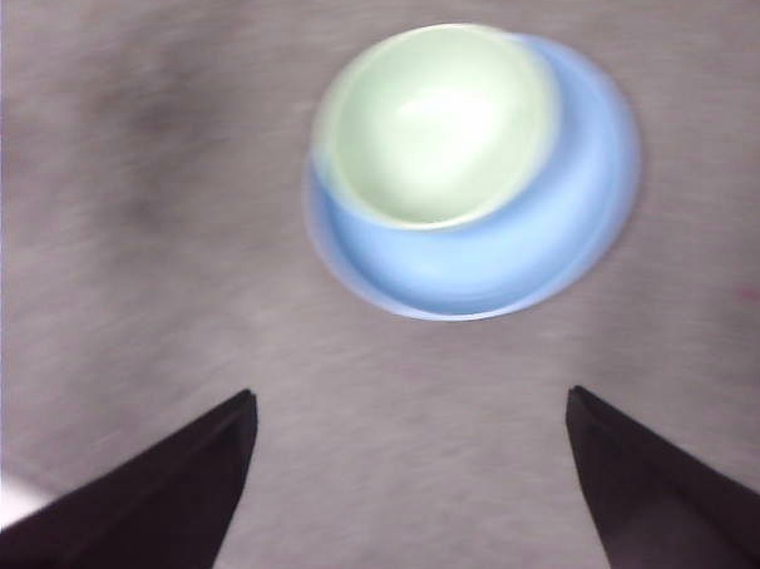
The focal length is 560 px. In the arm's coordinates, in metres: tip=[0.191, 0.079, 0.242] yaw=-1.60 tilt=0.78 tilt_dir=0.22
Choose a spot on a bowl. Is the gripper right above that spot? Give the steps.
Bowl: pixel (434, 123)
Spot straight below the gripper: (499, 464)
Error right in the image ≈ -0.035 m
Error up in the image ≈ 0.230 m
Image right, in the arm's axes = (cos(yaw), sin(yaw)) = (cos(-1.60), sin(-1.60)) = (-0.029, -1.000)
Image up, in the arm's axes = (-sin(yaw), cos(yaw)) = (1.000, -0.029)
Move = error right × image right + error up × image up = -0.035 × (-0.029, -1.000) + 0.230 × (1.000, -0.029) = (0.231, 0.028) m
New position = tip + move = (0.191, 0.079) + (0.231, 0.028) = (0.422, 0.107) m
Length of the move = √(0.231² + 0.028²) = 0.233 m
Lined up (within 0.02 m)? 0.233 ≥ 0.02, so no
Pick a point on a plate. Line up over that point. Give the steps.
Plate: pixel (526, 255)
Spot straight below the gripper: (499, 464)
Error right in the image ≈ 0.023 m
Error up in the image ≈ 0.126 m
Image right, in the arm's axes = (cos(yaw), sin(yaw)) = (cos(-1.60), sin(-1.60)) = (-0.029, -1.000)
Image up, in the arm's axes = (-sin(yaw), cos(yaw)) = (1.000, -0.029)
Move = error right × image right + error up × image up = 0.023 × (-0.029, -1.000) + 0.126 × (1.000, -0.029) = (0.125, -0.027) m
New position = tip + move = (0.191, 0.079) + (0.125, -0.027) = (0.316, 0.052) m
Length of the move = √(0.125² + (-0.027)²) = 0.128 m
Lined up before the move (within 0.02 m)? 0.128 ≥ 0.02, so no
